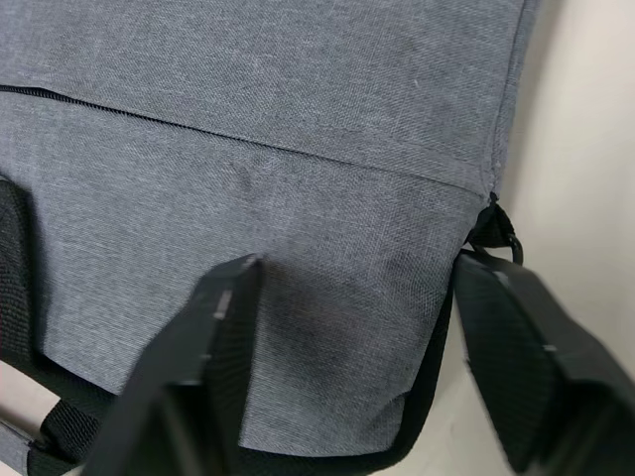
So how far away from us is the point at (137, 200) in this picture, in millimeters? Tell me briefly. The distance from the camera to the point at (137, 200) is 112mm.
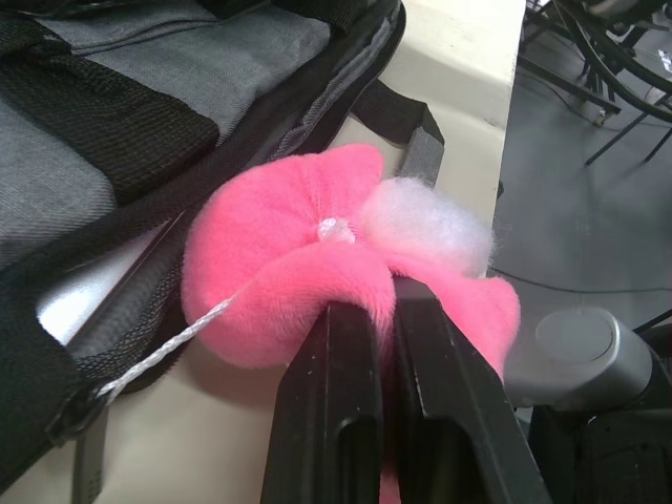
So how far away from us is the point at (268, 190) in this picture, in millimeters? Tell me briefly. The distance from the camera to the point at (268, 190) is 101mm.
